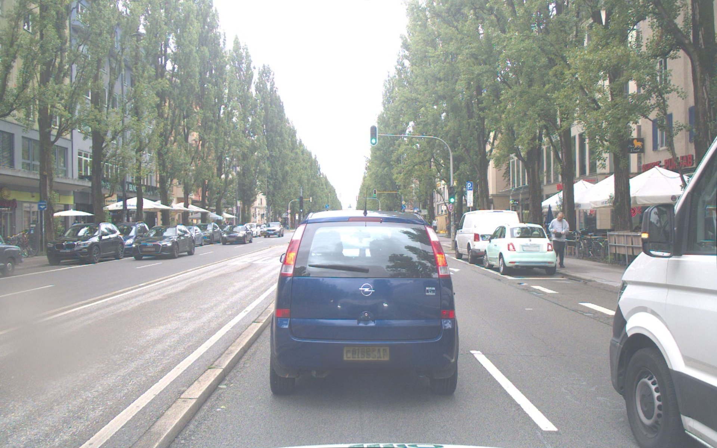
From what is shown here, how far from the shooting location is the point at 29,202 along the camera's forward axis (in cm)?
4085

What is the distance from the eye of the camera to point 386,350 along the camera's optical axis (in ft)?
16.1

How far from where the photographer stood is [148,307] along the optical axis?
10.1 meters

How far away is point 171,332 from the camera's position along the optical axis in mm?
7803

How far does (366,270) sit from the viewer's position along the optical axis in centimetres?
494

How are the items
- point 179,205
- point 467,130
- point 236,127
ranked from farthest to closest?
point 236,127, point 179,205, point 467,130

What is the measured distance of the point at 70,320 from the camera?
8984mm

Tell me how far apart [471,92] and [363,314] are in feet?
133

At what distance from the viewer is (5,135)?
125 feet

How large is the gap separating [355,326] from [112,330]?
4491 millimetres

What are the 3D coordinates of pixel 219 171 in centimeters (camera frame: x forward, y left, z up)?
(7449, 1795, 579)

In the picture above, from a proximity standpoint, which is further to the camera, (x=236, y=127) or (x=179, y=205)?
(x=236, y=127)

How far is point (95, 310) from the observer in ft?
32.3

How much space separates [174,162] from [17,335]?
4710 cm

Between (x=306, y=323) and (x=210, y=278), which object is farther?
(x=210, y=278)

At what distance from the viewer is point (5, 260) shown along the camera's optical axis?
18910mm

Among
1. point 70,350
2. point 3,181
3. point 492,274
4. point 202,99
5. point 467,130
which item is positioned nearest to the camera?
point 70,350

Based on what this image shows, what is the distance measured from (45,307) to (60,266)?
49.6 feet

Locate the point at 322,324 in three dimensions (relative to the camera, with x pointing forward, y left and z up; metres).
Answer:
(4.91, 0.34, -0.81)

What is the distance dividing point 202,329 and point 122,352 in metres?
1.58

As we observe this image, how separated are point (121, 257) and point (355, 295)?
2576 centimetres

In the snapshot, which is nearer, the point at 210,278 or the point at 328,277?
the point at 328,277

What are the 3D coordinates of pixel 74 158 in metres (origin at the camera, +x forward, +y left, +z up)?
(47.70, 22.95, 4.63)
